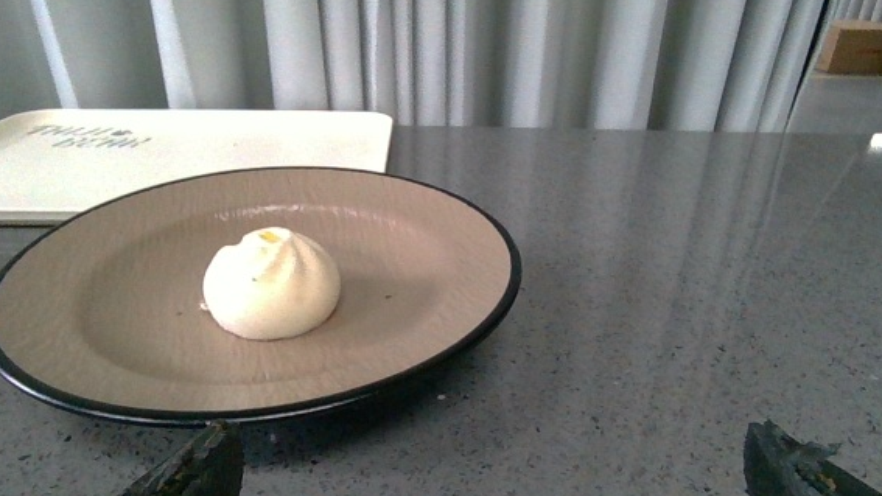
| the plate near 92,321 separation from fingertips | 217 millimeters |
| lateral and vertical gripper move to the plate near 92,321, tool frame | left: 150 millimeters; down: 67 millimeters |
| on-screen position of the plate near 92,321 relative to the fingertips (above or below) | above |
